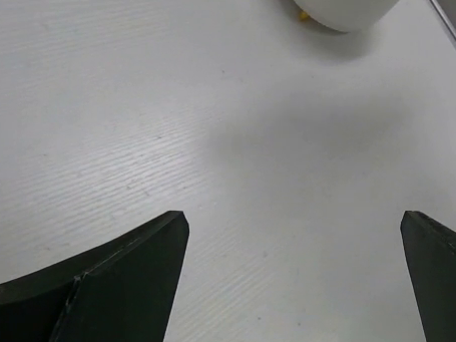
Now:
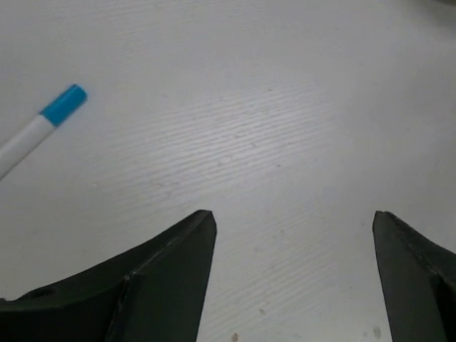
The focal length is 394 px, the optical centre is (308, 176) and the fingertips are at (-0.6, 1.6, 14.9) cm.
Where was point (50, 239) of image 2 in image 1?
out of view
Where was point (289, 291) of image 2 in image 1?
[197, 333]
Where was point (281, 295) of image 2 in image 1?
[189, 339]
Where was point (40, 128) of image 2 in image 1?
out of view
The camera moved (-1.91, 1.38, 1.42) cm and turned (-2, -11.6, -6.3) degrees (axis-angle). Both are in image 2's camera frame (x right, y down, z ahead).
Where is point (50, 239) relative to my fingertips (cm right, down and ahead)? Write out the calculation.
Match in image 1: out of view, so can't triangulate
Depth ≈ 23.7 cm
Right of the camera ≈ -15.7 cm
Down from the camera ≈ 3.8 cm
Offset = (right, down, depth) - fingertips = (-15.7, 3.8, 23.7) - (-0.6, 1.6, 14.9) = (-15.1, 2.2, 8.8) cm
Would the fingertips close on that exact spot? no
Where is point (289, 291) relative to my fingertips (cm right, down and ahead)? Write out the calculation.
Match in image 1: (197, 333)
Lens distortion: small
With the camera's turn undone = (197, 333) rotated by (2, 11.6, 6.3) degrees = (265, 303)
Shift in x = 265 - 289 = -24 px
Pixels from centre = 265 - 308 = -43 px
Depth = (focal length * move right - pixels from centre * move ahead) / shift = (394 * (-1.91) - (-43) * 1.42) / (-24) = (-752.54 - (-61.06)) / (-24) = -691.48 / (-24) = 28.8 cm
Right of the camera = (x - centre x) * depth / focal length = (289 - 308) * 28.8 / 394 = -1.4 cm
Down from the camera = (y - centre y) * depth / focal length = (291 - 176) * 28.8 / 394 = 8.4 cm
Offset = (right, down, depth) - fingertips = (-1.4, 8.4, 28.8) - (-0.6, 1.6, 14.9) = (-0.8, 6.8, 13.9) cm
Would the fingertips close on that exact spot? no
